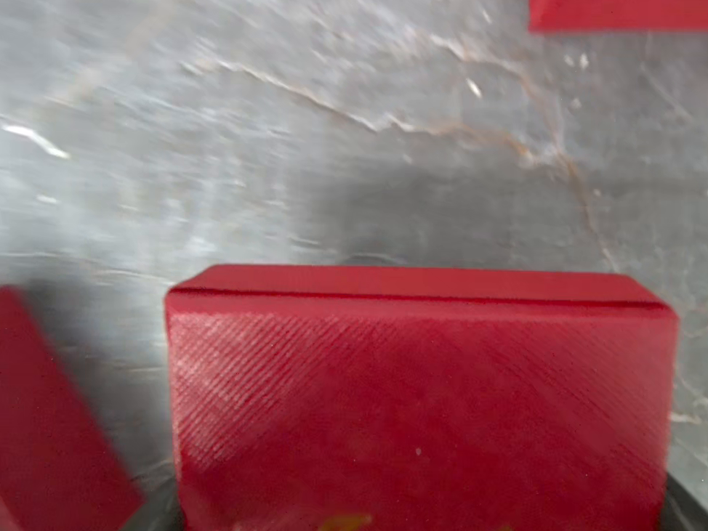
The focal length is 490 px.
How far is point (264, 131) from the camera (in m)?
0.126
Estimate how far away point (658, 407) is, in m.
0.078
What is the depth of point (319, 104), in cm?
12.6
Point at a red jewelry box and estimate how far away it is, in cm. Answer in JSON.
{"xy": [421, 425], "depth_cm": 7.9}
